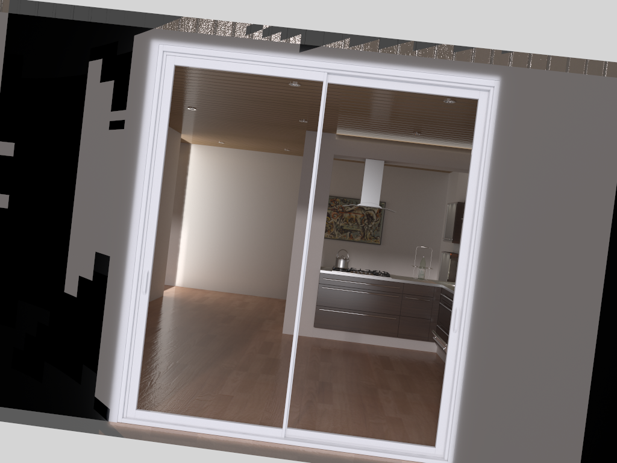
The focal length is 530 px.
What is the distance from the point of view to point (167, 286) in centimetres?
1000

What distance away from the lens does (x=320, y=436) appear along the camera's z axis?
368 centimetres

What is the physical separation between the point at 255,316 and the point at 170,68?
16.5ft

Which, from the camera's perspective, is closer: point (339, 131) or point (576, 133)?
point (576, 133)

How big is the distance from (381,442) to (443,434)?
430mm

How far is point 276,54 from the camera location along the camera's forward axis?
3589mm

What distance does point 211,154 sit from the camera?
10037mm

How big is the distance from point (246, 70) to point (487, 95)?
5.37 ft

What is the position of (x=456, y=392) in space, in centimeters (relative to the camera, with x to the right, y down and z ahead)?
(100, 108, 359)

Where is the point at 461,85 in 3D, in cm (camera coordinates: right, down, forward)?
(102, -97, 357)

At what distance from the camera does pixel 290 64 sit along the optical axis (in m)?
3.59

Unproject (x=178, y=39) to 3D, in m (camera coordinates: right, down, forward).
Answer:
(-0.88, -1.30, 3.61)

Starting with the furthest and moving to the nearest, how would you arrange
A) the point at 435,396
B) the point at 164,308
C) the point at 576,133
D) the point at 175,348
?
1. the point at 164,308
2. the point at 175,348
3. the point at 435,396
4. the point at 576,133

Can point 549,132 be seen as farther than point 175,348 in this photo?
No

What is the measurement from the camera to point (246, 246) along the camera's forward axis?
10046 mm

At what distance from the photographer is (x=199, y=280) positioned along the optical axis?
10.1 metres

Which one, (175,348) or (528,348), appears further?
(175,348)

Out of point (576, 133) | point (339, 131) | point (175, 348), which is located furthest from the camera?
point (339, 131)

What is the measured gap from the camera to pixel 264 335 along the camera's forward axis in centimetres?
685

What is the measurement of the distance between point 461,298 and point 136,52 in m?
2.76

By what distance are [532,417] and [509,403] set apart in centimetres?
18

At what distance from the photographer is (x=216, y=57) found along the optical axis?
3.63m

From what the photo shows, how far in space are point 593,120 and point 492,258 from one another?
3.67 ft
